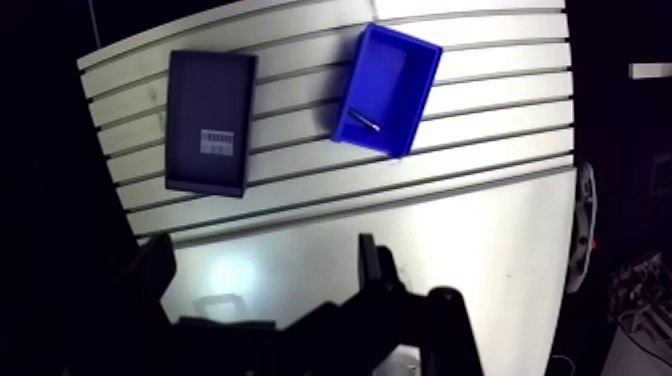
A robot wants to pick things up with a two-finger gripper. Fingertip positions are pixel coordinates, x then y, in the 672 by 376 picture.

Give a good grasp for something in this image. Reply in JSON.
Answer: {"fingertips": [[344, 48], [366, 83]]}

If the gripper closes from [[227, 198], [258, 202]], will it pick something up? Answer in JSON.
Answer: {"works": false, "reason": "slips"}

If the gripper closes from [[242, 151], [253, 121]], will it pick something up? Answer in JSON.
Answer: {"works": false, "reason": "too_narrow"}

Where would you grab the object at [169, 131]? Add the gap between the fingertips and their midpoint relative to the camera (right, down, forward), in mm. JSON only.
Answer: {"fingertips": [[237, 125], [260, 128]], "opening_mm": 34, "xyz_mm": [-120, -103, 539]}

